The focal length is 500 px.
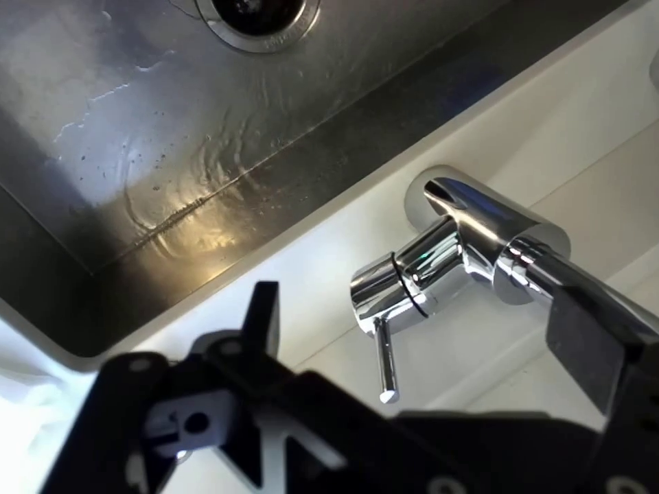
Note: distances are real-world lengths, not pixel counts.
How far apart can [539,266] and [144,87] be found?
352 millimetres

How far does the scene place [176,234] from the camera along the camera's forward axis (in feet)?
1.567

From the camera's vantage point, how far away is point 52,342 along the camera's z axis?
0.337 meters

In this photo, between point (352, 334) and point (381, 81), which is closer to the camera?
point (352, 334)

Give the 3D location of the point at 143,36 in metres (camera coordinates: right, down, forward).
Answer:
(-0.156, -0.177, 0.419)

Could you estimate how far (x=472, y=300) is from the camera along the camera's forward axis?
1.198 feet

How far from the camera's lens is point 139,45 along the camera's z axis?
1.384 feet

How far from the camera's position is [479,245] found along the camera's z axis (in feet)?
0.981

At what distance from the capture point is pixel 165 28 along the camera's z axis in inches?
16.68

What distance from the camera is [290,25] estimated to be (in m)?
0.459

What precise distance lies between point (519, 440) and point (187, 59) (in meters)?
0.432

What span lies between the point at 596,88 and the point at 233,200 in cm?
31.3

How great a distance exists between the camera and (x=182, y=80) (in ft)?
1.460

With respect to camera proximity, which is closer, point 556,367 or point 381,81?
point 556,367

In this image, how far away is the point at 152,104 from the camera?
44.4 centimetres

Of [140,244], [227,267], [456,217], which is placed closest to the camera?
[456,217]

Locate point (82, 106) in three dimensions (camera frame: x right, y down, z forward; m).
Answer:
(-0.211, -0.120, 0.425)

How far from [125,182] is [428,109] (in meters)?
0.280

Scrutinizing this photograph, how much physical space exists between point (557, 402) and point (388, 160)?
0.206 metres

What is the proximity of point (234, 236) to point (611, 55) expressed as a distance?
32.4cm

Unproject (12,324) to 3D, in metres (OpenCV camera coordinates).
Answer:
(-0.199, 0.049, 0.312)

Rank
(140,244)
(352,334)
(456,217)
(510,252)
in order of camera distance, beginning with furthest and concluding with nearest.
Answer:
(140,244) → (352,334) → (456,217) → (510,252)

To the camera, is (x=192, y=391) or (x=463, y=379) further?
(x=463, y=379)
